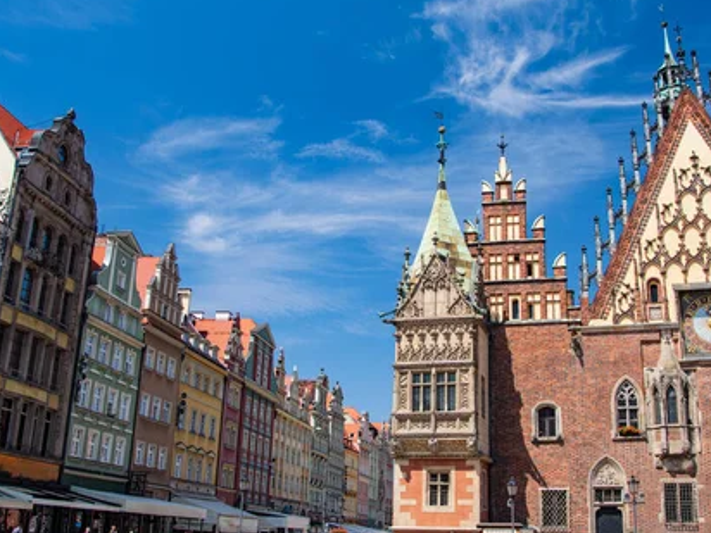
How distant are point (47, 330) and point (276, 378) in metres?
36.6

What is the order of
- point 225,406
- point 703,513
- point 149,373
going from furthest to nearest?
1. point 225,406
2. point 149,373
3. point 703,513

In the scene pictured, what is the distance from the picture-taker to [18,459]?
1452 inches

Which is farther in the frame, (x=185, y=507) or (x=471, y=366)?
(x=185, y=507)

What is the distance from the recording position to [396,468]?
35580 mm

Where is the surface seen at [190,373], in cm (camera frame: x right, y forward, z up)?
(-1072, 5540, -697)

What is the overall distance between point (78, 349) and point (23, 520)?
8.71 m

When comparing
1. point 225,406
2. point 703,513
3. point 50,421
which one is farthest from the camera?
point 225,406

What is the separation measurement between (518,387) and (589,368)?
3170 millimetres

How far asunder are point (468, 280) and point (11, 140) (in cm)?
2202

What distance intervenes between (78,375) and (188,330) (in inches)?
560

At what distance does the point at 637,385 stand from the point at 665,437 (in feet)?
8.20

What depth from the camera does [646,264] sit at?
36315 millimetres

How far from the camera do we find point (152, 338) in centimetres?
5011

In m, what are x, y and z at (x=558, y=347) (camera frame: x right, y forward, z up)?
(8.91, 36.63, -3.56)

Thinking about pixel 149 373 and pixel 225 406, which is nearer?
pixel 149 373

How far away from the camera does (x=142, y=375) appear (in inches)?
1914

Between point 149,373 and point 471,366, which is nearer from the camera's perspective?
point 471,366

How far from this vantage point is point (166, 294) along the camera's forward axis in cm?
5207

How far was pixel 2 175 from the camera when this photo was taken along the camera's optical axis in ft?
124

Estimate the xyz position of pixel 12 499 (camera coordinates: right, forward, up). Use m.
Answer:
(-12.49, 31.40, -8.51)

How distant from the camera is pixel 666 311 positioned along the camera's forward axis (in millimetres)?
35519

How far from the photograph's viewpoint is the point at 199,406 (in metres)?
56.2
